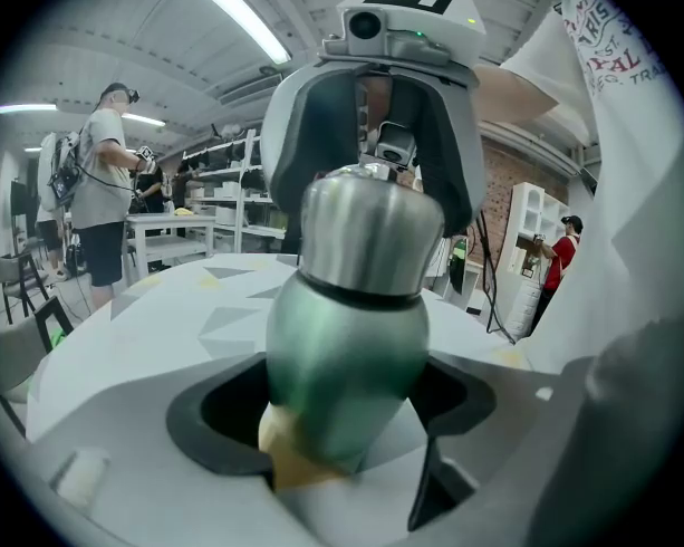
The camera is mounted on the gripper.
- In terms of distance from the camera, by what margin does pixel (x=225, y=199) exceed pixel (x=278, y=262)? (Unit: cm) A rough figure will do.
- 165 centimetres.
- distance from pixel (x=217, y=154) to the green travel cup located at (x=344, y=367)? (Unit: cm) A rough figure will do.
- 344 centimetres.
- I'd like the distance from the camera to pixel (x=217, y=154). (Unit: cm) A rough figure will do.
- 199 centimetres.
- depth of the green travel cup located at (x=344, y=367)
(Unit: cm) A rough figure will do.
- 5 centimetres.
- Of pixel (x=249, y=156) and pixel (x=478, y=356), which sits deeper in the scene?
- Pixel (x=249, y=156).
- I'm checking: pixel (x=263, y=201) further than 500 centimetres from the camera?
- No.
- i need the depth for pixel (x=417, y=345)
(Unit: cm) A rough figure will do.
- 6 centimetres.
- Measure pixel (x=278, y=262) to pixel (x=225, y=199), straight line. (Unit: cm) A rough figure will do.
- 250 centimetres.
